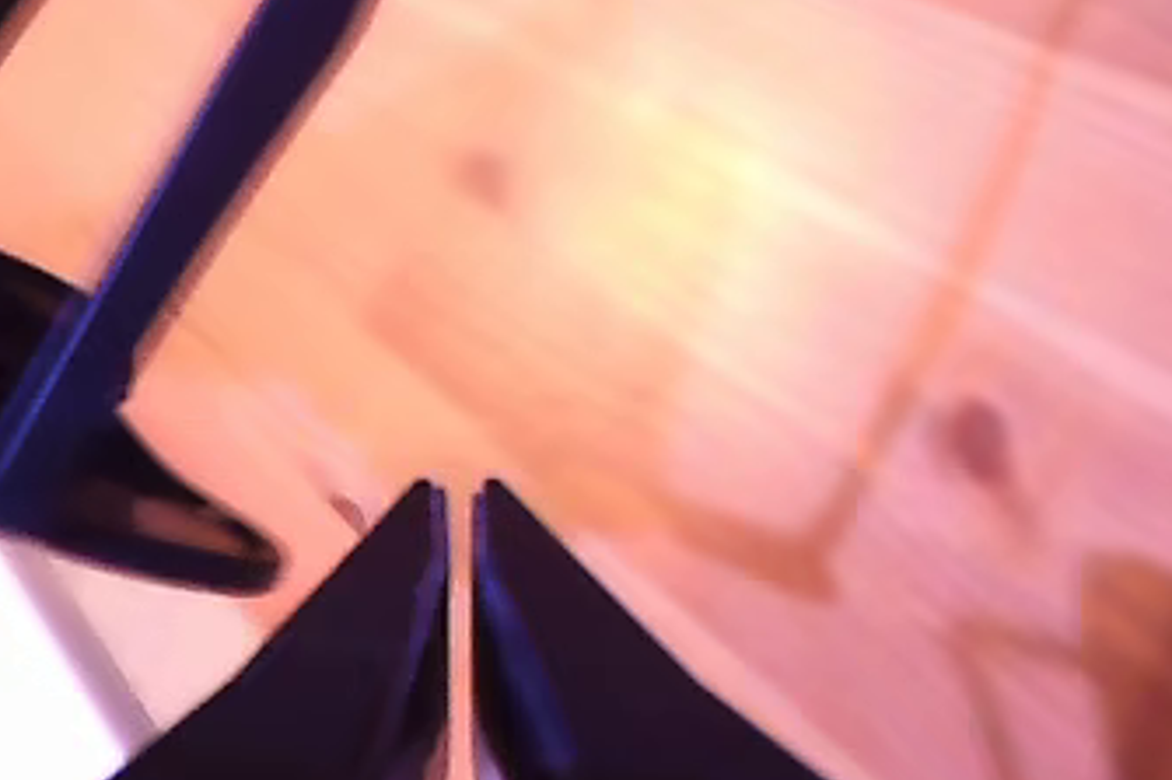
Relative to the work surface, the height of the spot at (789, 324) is 0.0in.
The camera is 11.1in above the work surface.
